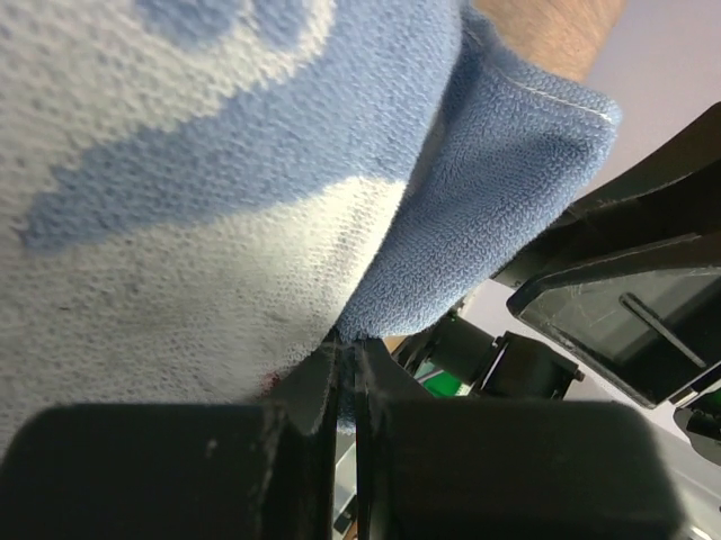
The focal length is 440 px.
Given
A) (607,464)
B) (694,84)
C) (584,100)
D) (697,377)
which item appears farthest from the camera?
(694,84)

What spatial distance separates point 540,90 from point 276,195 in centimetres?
7.6

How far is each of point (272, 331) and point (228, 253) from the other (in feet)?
0.101

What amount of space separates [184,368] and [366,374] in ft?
0.120

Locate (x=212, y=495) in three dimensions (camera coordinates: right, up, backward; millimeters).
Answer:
(-10, -15, -30)

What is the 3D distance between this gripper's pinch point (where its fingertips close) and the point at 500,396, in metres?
0.337

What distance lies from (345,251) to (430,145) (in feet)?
0.155

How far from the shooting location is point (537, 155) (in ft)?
0.378

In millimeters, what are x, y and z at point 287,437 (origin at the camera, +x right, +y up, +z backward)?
(-6, -14, -39)

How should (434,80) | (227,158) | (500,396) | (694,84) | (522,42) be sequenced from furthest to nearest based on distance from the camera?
1. (694,84)
2. (500,396)
3. (522,42)
4. (434,80)
5. (227,158)

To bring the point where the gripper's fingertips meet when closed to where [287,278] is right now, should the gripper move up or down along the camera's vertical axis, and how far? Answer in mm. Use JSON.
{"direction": "up", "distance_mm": 17}

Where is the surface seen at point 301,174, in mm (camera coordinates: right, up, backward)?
(-10, 16, -73)

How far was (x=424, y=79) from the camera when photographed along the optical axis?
8.5 centimetres

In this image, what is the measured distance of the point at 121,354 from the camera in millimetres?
67

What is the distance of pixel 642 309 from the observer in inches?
5.76

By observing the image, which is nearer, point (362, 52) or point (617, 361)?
point (362, 52)

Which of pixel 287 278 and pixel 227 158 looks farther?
pixel 287 278

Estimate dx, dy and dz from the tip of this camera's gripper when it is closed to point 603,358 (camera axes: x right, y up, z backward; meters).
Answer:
(0.089, -0.012, -0.006)

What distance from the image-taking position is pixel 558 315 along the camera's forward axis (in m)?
0.137

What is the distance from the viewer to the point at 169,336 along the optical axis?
74mm

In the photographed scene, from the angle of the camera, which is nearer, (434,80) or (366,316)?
(434,80)

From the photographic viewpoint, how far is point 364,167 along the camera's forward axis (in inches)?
3.43

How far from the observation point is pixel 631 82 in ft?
1.884

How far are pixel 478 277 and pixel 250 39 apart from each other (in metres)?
0.098

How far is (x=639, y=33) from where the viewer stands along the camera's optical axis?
0.551m

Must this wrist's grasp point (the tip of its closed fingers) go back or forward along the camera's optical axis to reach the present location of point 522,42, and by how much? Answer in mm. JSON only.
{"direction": "forward", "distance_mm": 84}

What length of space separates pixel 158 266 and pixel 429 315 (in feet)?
0.291
